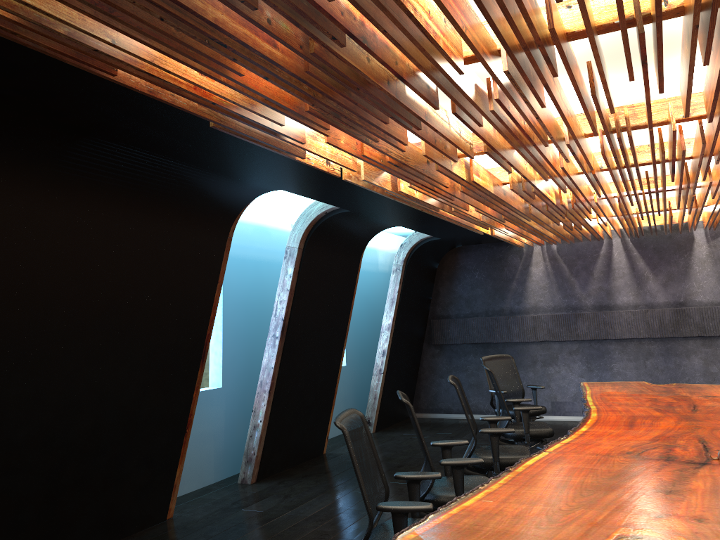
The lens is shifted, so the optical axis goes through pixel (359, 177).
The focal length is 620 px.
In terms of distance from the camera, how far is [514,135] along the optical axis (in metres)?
4.13

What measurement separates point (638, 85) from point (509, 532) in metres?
3.77

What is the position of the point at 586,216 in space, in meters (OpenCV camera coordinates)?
(2.82, 0.48, 7.70)

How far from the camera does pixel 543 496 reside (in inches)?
126

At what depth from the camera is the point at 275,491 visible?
21.9 feet

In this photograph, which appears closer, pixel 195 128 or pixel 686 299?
pixel 195 128

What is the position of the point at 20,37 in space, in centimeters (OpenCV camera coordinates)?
(-135, -56, 245)

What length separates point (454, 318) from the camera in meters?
11.4

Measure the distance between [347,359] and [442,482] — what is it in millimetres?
6180

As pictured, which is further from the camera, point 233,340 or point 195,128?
point 233,340

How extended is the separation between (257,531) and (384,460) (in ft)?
9.49

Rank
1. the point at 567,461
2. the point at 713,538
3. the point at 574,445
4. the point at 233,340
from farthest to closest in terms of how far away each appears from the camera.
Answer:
1. the point at 233,340
2. the point at 574,445
3. the point at 567,461
4. the point at 713,538

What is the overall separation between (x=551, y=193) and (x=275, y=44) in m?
4.60

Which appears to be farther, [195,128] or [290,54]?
[195,128]

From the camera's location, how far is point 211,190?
18.3ft

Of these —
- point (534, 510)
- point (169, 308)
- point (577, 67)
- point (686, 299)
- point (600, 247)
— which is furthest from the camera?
point (600, 247)

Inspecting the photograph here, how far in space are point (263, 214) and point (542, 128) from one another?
17.7ft

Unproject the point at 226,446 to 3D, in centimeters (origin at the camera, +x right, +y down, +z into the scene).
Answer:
(-163, 326, 749)

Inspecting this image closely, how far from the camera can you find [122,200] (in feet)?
16.1

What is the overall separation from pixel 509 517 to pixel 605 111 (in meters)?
2.62

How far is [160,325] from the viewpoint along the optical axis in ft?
18.0

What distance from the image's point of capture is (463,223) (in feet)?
26.0

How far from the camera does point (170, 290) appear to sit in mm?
5540
